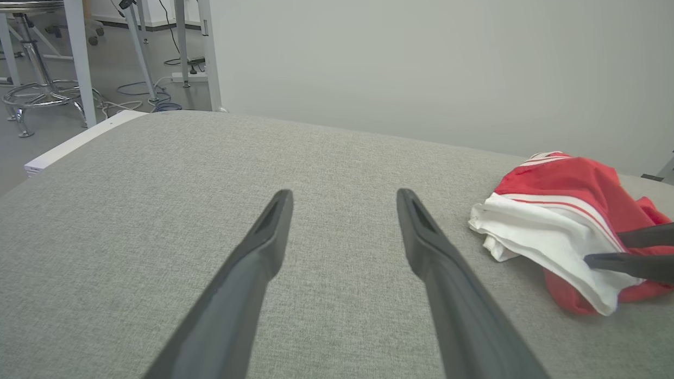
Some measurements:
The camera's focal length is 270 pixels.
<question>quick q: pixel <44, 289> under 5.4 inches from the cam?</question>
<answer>No.</answer>
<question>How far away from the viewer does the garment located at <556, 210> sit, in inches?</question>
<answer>9.3 inches.</answer>
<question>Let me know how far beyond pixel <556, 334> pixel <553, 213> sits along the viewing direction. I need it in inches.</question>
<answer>1.3 inches.</answer>
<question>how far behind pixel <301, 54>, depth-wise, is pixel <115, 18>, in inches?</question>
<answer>70.0 inches.</answer>
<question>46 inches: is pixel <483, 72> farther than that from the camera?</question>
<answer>No.</answer>
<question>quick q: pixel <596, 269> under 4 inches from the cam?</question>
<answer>No.</answer>
